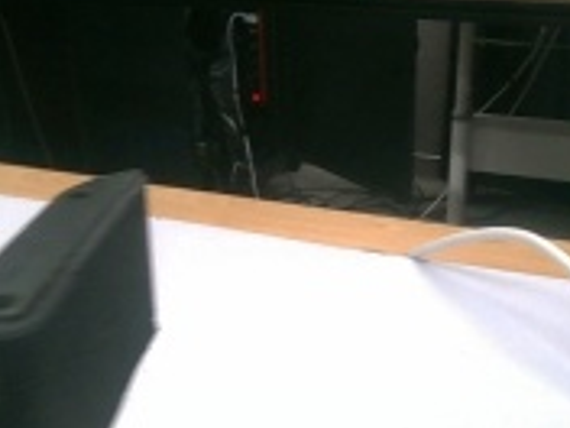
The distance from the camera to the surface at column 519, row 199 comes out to 2.04 m.
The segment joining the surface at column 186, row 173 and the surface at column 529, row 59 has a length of 1.00 m.
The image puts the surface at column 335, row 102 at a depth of 2.35 m.
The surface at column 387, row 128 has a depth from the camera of 2.31 m.
